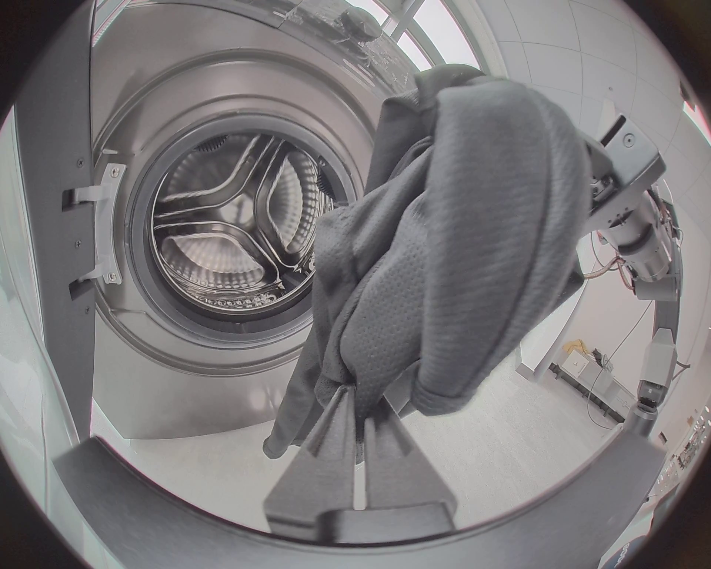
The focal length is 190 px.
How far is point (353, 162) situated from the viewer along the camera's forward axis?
248 millimetres

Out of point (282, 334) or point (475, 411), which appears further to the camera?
point (475, 411)

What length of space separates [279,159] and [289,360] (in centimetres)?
48.0

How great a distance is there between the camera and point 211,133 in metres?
0.133

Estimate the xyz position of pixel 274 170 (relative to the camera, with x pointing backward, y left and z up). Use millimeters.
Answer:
(-426, 205, 291)

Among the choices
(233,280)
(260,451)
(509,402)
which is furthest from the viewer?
(509,402)

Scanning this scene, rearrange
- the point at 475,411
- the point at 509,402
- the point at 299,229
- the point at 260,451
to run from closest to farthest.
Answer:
the point at 260,451
the point at 299,229
the point at 475,411
the point at 509,402

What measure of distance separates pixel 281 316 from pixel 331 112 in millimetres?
325

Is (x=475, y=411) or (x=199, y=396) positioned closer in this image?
(x=199, y=396)

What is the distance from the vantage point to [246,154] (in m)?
0.367

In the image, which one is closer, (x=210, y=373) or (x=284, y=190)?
(x=210, y=373)

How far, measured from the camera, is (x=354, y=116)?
0.677 feet

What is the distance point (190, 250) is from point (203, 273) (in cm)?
6.8

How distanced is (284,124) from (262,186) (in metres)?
0.300

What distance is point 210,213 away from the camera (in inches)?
14.91

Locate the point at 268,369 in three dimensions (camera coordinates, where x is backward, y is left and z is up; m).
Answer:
(-0.328, 0.164, -0.162)

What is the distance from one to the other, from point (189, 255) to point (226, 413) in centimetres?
37.8

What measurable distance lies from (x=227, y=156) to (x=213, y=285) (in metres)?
0.321

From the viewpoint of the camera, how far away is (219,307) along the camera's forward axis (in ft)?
0.961

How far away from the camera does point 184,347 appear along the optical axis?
0.215 metres

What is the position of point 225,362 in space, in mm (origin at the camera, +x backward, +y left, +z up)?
(-269, 215, -131)

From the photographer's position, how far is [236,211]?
0.413m

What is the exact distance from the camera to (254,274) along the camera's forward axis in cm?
52.7
